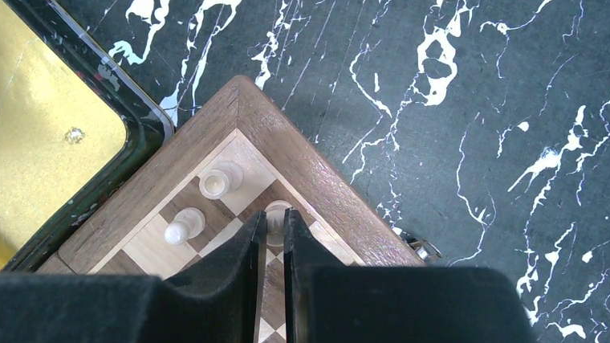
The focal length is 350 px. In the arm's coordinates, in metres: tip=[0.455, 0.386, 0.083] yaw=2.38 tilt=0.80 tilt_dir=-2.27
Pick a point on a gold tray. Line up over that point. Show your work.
Gold tray: at (40, 134)
Where the gripper would land: (281, 204)
Gap right in the picture ≈ -0.144 m
Gap up in the picture ≈ 0.038 m
Picture right, in the arm's axes = (cos(yaw), sin(yaw)) = (cos(2.38), sin(2.38)) = (-0.724, 0.690)
Picture up, in the arm's axes = (-sin(yaw), cos(yaw)) = (-0.690, -0.724)
Move = gap right × picture right + gap up × picture up = -0.144 × (-0.724, 0.690) + 0.038 × (-0.690, -0.724) = (0.078, -0.127) m
Goal = tip + move = (0.455, 0.386) + (0.078, -0.127) = (0.533, 0.259) m
Distance to move = √(0.078² + (-0.127)²) = 0.149 m
Lined up to begin with (within 0.02 m)? 0.149 ≥ 0.02, so no
